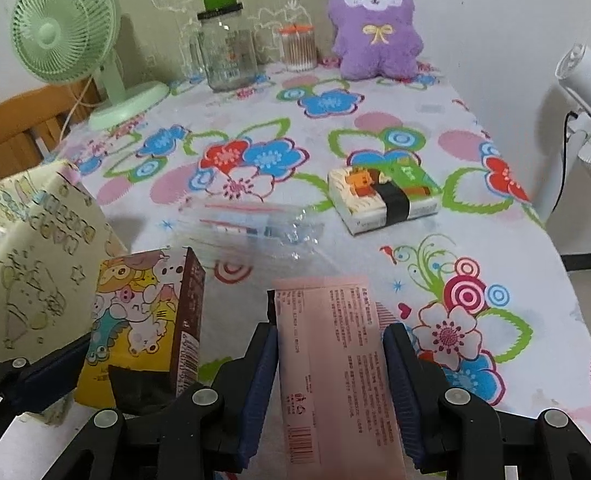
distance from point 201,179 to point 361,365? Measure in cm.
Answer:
26.2 centimeters.
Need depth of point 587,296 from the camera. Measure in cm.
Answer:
86.1 centimeters.
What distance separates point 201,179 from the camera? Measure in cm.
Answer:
32.1 centimeters.
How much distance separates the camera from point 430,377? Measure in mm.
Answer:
83 millimeters.
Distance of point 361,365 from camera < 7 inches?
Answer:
Yes.
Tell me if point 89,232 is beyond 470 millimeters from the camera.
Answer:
No.
